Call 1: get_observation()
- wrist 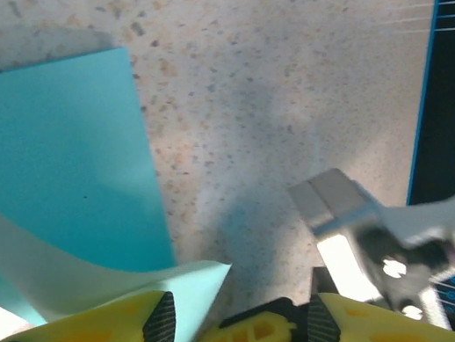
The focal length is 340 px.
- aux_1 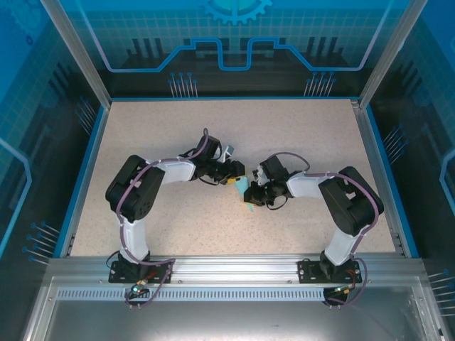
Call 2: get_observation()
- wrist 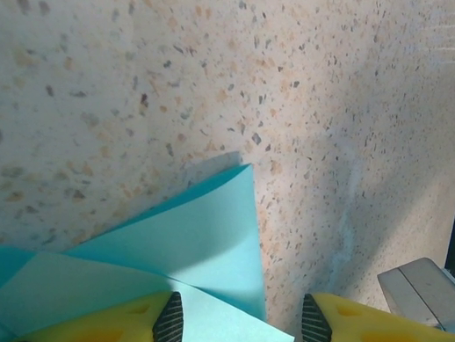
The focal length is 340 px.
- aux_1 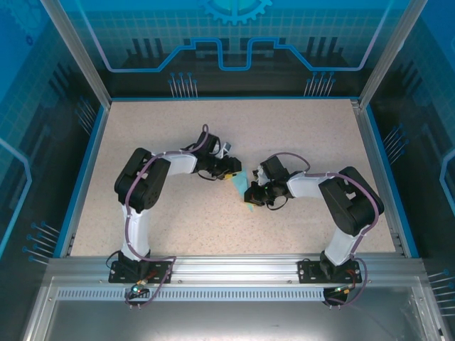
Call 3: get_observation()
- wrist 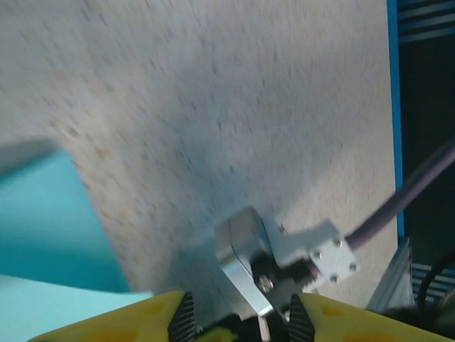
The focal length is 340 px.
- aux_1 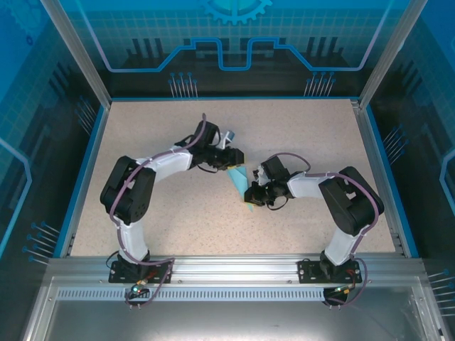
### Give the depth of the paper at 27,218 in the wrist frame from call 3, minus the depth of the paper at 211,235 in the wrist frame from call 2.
0.037 m

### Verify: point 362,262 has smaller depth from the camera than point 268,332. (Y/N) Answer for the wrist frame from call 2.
N

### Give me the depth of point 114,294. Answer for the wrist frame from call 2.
0.079 m

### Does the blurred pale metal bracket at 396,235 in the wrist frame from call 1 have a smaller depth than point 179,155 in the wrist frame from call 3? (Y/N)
Y

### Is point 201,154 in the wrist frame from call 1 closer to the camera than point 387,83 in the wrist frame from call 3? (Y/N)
Y

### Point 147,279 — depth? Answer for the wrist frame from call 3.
0.189 m

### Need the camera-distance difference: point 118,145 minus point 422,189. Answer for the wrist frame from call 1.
-0.477 m

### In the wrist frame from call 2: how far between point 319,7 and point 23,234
0.120 m

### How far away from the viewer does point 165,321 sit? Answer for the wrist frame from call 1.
0.083 m

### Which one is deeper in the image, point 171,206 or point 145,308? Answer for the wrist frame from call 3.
point 171,206

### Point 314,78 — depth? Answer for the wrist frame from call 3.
0.329 m

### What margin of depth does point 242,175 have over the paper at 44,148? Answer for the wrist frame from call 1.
0.076 m

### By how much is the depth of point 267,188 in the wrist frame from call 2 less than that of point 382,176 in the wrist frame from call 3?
0.382 m

